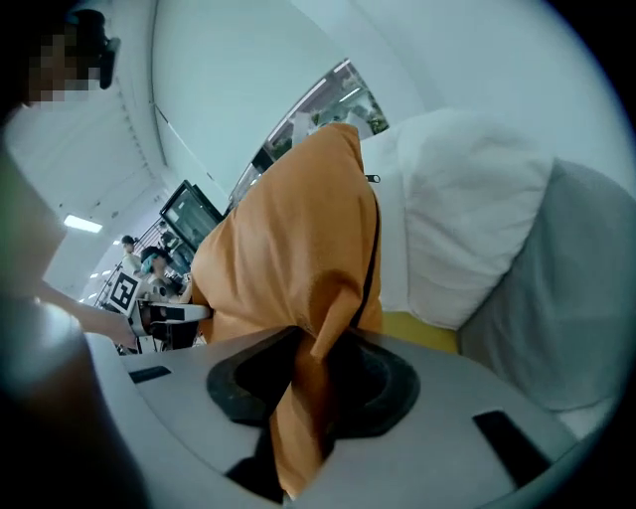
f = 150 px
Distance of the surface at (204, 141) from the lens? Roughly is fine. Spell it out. Ninety-six centimetres
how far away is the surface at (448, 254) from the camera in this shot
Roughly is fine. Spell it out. Eighteen centimetres
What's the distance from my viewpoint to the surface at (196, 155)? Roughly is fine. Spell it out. One hundred twenty-one centimetres
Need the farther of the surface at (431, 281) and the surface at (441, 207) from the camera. The surface at (431, 281)
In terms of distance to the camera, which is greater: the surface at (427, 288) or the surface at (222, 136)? The surface at (222, 136)
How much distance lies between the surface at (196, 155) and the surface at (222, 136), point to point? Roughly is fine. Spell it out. Seventy-six centimetres
